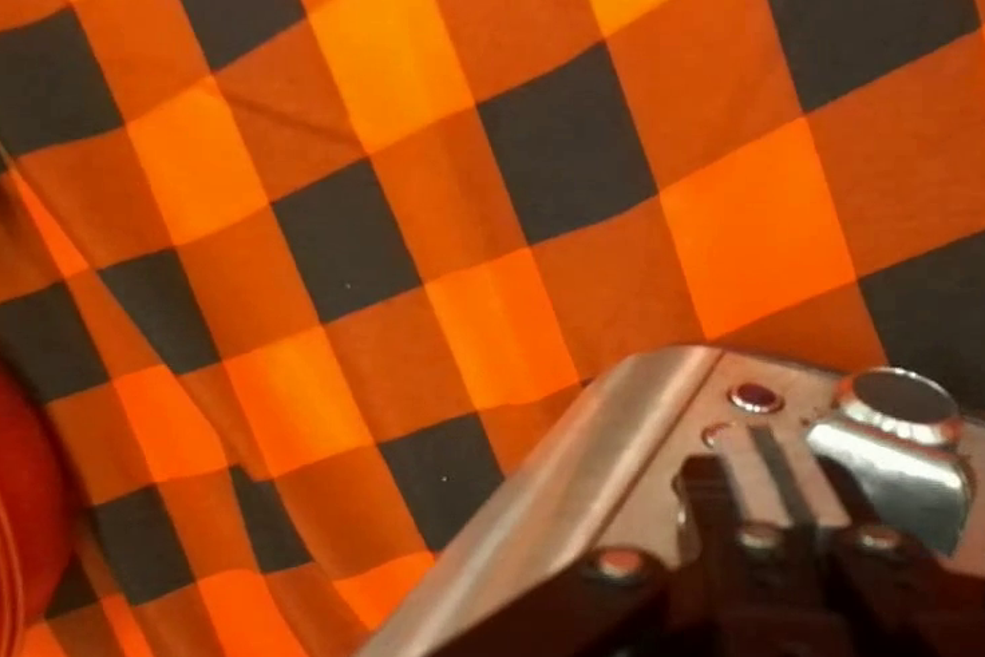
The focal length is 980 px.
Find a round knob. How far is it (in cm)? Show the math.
Pixel: (891, 400)
Opposite edges: (841, 383), (961, 423)
Size in the image = √((961 − 841)² + (423 − 383)²) = 126 px
True size ≈ 2.3 cm
Depth = focal length × true size / size in the image = 980 × 2.3 / 126 = 17.9 cm
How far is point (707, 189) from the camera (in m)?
0.243
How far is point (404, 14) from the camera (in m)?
0.260
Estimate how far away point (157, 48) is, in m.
0.298
